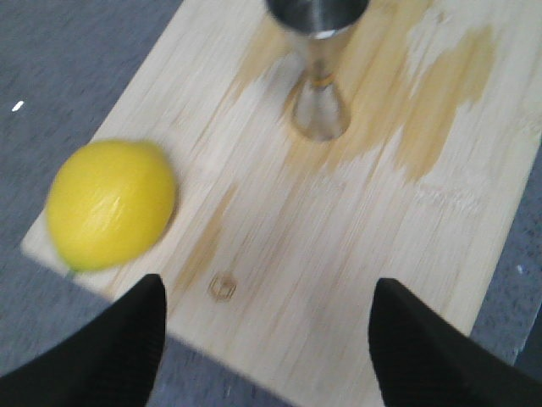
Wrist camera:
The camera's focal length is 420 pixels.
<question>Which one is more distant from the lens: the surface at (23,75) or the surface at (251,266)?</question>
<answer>the surface at (23,75)</answer>
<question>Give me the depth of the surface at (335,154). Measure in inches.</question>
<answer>11.1 inches</answer>
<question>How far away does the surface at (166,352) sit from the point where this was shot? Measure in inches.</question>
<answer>10.1 inches</answer>
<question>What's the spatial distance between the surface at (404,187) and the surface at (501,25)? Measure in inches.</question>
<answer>5.7 inches</answer>
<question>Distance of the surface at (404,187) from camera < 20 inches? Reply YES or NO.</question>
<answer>YES</answer>
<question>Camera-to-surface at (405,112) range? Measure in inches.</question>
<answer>11.3 inches</answer>
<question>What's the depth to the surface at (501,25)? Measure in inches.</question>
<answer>11.9 inches</answer>
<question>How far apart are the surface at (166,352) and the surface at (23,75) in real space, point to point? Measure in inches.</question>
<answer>10.1 inches</answer>
